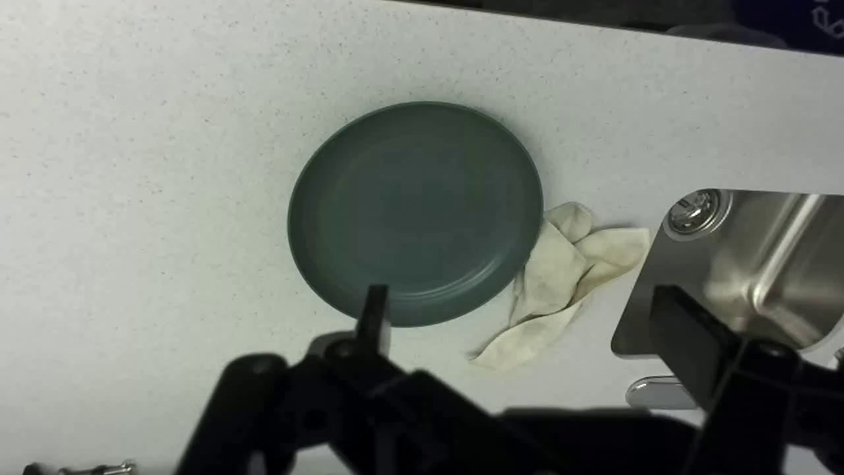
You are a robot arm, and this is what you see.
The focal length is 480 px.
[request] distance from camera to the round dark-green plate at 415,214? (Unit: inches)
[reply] Around 19.6 inches.
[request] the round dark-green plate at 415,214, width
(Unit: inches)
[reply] About 10.0 inches, judging by the image.
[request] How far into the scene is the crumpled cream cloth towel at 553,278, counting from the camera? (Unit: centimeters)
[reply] It's roughly 51.5 centimeters from the lens.
